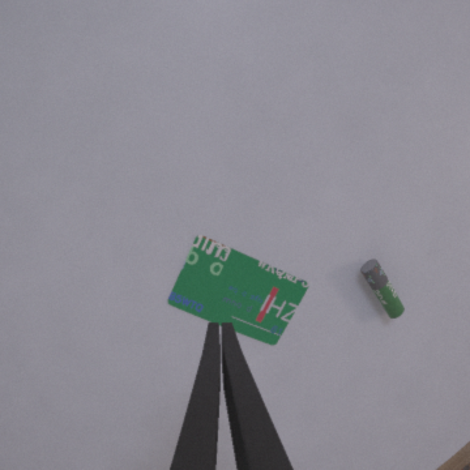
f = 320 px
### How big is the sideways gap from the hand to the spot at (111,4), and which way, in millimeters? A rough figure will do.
left by 74

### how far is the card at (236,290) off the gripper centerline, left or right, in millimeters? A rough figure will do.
right by 14

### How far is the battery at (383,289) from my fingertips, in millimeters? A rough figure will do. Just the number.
140

